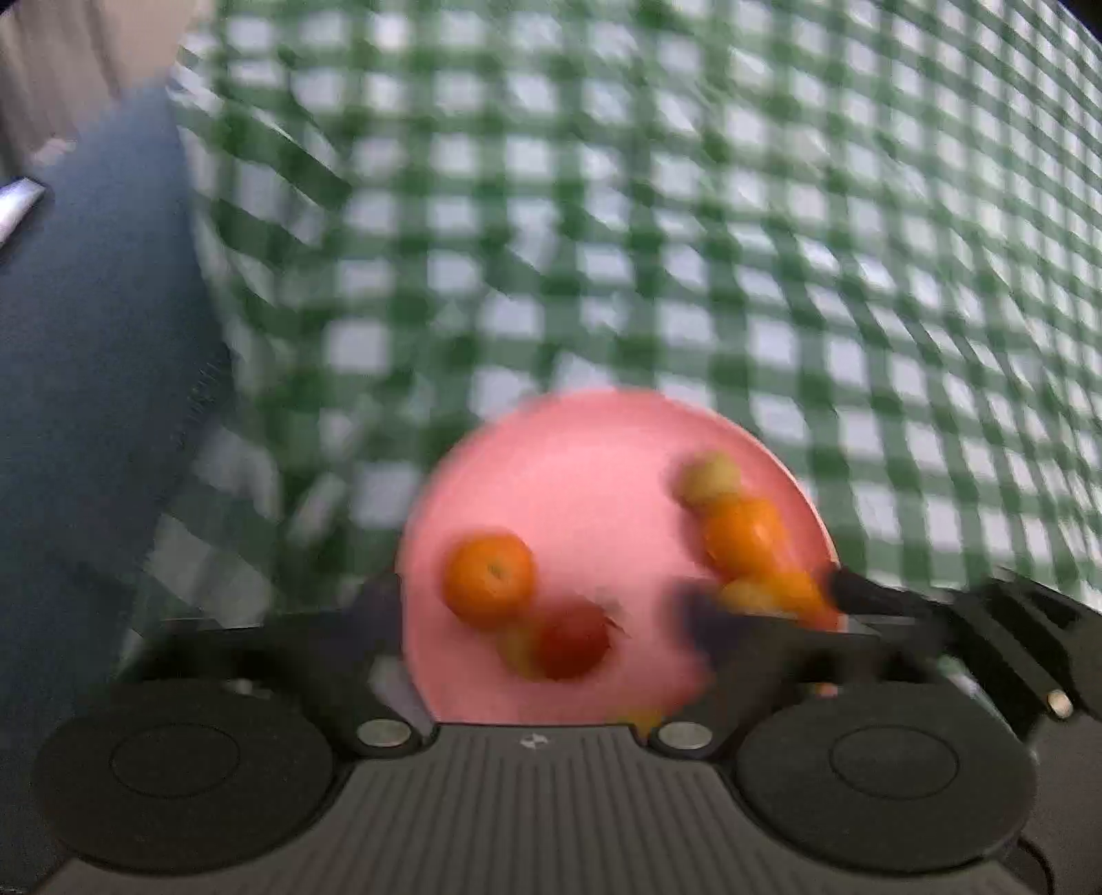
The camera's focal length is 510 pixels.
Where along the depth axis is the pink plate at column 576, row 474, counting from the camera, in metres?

Approximately 0.241 metres.

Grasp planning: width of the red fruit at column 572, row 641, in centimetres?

I'd put it at 3.5 centimetres.

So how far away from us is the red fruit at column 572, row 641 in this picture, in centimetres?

The depth is 18.7 centimetres.

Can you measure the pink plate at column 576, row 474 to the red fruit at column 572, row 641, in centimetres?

Approximately 8.3 centimetres.

